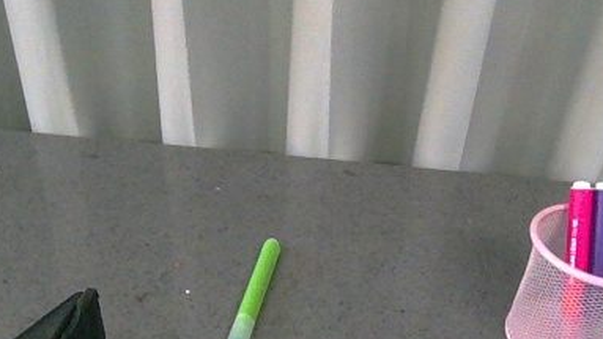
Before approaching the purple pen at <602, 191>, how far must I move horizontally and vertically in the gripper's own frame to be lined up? right 8.5 inches, then down 6.3 inches
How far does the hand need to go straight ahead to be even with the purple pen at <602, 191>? 12.3 inches
